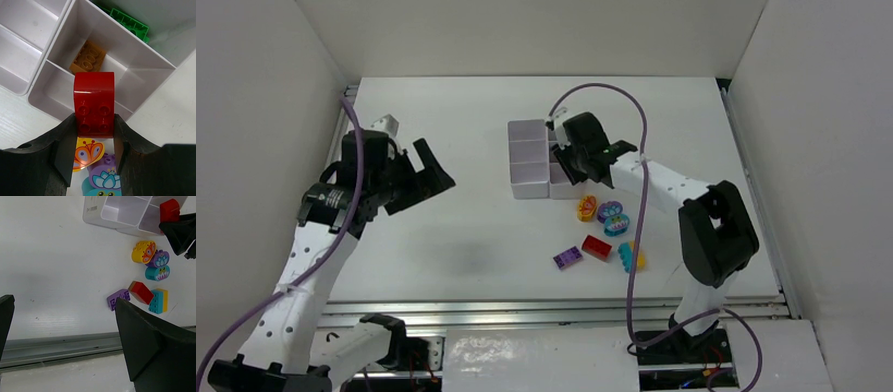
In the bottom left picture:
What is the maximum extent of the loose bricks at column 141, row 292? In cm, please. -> around 7.0 cm
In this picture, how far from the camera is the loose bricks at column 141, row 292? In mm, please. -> around 479 mm
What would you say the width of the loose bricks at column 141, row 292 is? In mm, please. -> around 42 mm
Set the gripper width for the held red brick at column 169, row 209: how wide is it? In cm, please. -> around 3.9 cm
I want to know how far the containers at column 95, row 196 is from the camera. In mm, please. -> around 358 mm
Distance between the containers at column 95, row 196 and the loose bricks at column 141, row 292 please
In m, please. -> around 0.264 m
